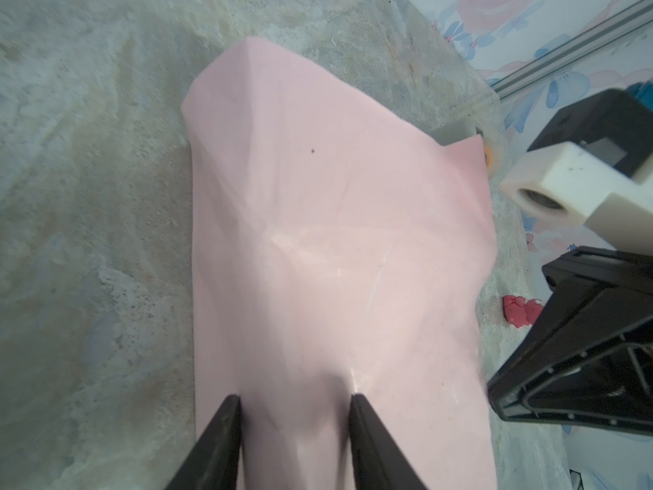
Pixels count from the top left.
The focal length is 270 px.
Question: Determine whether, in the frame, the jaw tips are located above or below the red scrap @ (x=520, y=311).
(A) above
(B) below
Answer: (B) below

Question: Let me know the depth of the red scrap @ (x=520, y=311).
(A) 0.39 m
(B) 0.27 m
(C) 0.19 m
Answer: (A) 0.39 m

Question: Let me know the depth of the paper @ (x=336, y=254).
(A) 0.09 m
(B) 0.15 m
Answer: (A) 0.09 m

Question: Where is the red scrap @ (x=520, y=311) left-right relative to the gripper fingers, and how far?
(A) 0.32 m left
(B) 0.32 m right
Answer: (B) 0.32 m right

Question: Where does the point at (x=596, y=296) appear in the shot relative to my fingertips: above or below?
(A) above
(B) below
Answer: (A) above

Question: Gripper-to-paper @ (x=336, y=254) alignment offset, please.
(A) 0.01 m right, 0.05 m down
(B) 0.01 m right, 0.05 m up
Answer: (B) 0.01 m right, 0.05 m up

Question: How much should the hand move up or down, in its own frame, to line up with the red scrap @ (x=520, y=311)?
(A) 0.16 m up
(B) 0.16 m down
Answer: (B) 0.16 m down

